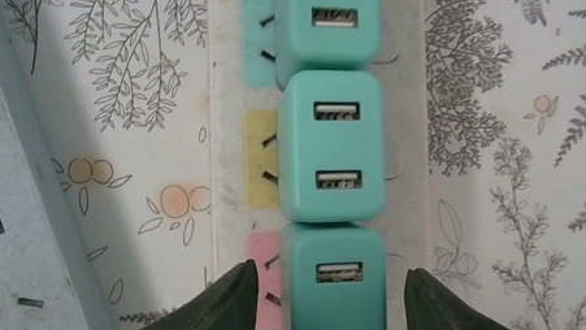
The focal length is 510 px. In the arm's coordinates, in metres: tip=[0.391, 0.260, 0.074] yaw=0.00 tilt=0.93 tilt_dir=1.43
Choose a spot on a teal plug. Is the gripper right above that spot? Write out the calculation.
Teal plug: pixel (331, 263)
Spot straight below the gripper: (330, 277)
Offset right in the image ~ -0.003 m
Offset up in the image ~ 0.006 m
Image right, in the arm's axes = (cos(yaw), sin(yaw)) = (cos(0.00), sin(0.00)) = (1.000, 0.000)
Image up, in the arm's axes = (-sin(yaw), cos(yaw)) = (0.000, 1.000)
Move = offset right * image right + offset up * image up = -0.003 * (1.000, 0.000) + 0.006 * (0.000, 1.000) = (-0.003, 0.006) m
Goal = tip + move = (0.391, 0.260) + (-0.003, 0.006) = (0.388, 0.266) m
Distance to move = sqrt((-0.003)**2 + 0.006**2) = 0.007 m
Lined up (within 0.02 m)? 0.007 < 0.02, so yes
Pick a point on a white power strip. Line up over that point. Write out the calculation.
White power strip: pixel (9, 285)
Spot straight below the gripper: (330, 277)
Offset right in the image ~ -0.100 m
Offset up in the image ~ -0.004 m
Image right, in the arm's axes = (cos(yaw), sin(yaw)) = (cos(0.00), sin(0.00)) = (1.000, 0.000)
Image up, in the arm's axes = (-sin(yaw), cos(yaw)) = (0.000, 1.000)
Move = offset right * image right + offset up * image up = -0.100 * (1.000, 0.000) + (-0.004) * (0.000, 1.000) = (-0.100, -0.004) m
Goal = tip + move = (0.391, 0.260) + (-0.100, -0.004) = (0.291, 0.256) m
Distance to move = sqrt((-0.100)**2 + (-0.004)**2) = 0.100 m
Lined up before the move (within 0.02 m)? 0.100 >= 0.02, so no
